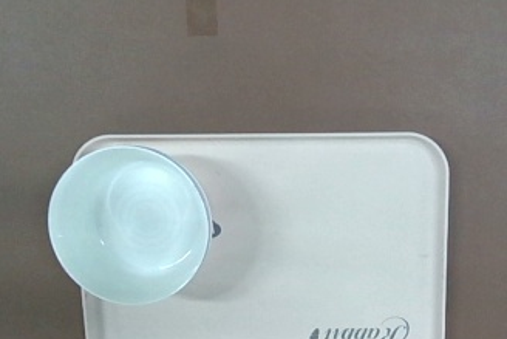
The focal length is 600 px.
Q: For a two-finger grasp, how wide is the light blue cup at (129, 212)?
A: 120 millimeters
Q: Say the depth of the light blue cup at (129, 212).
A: 477 millimeters
